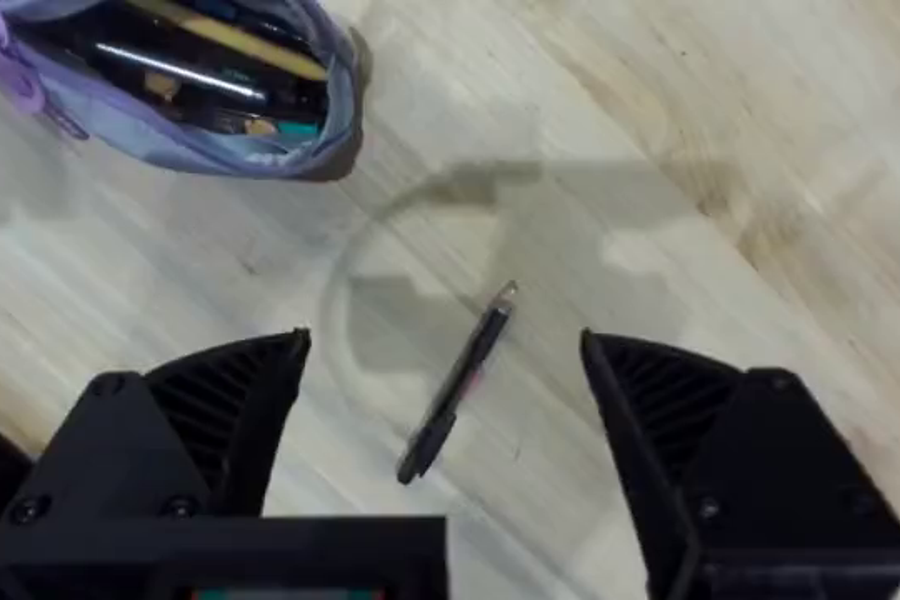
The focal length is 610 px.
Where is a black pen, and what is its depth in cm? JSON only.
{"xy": [460, 384], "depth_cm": 37.5}
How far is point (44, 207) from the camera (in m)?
0.368
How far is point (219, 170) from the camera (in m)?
0.277
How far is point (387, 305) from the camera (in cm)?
37.2
